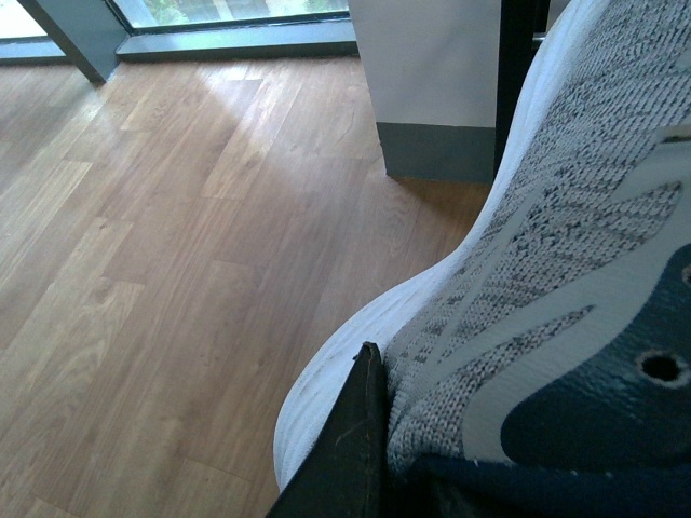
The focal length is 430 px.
Query: From where the camera is, is the surface at column 592, row 191 the more distant one compared to the surface at column 119, row 95? (Y/N)
Result: N
Query: What depth would a depth sensor at the camera report for the surface at column 120, row 145? A rough figure will do.
Result: approximately 1063 millimeters
Query: What distance separates the surface at column 283, row 235 from the camera? A rough figure will do.
Result: approximately 759 millimeters
Query: For this image, is the camera closer to the surface at column 320, row 268 or not, when compared with the surface at column 121, row 162? (Y/N)
Result: Y
Query: how far is it the surface at column 121, row 162 to the surface at column 283, row 235
A rough figure will do.
Result: approximately 536 millimeters
Query: How far away does the surface at column 515, row 394 sit from the point where this was shot? A rough figure will do.
Result: approximately 60 millimeters
Query: If you stretched a string from the surface at column 320, row 268 straight to the surface at column 592, row 191, how long would it be? A rough figure will do.
Result: approximately 636 millimeters
